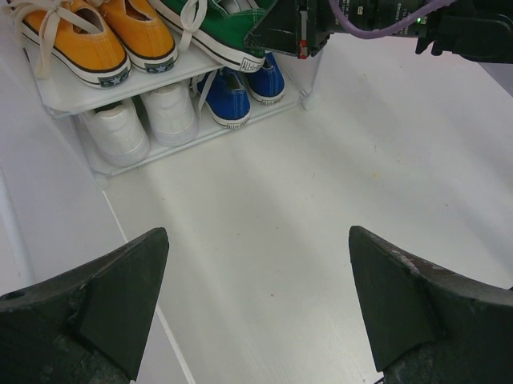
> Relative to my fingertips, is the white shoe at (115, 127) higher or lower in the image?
Higher
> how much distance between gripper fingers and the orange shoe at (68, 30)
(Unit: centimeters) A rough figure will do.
38 centimetres
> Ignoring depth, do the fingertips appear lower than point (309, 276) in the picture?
No
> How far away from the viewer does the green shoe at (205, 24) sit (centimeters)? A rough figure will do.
41 centimetres
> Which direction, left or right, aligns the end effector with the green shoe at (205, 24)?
Left
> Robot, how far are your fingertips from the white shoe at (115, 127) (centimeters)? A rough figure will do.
36 centimetres
